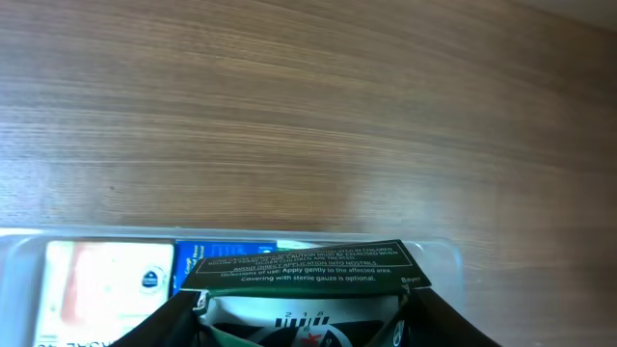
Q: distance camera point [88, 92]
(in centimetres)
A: roughly 27.3 cm
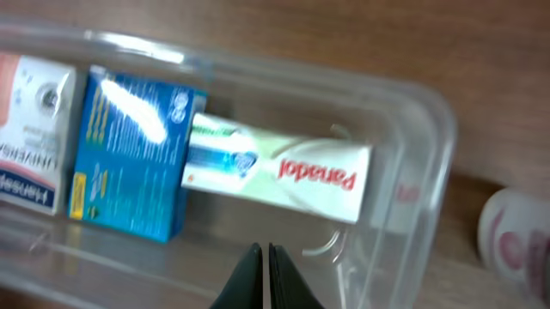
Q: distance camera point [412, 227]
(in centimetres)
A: roughly 20.0 cm
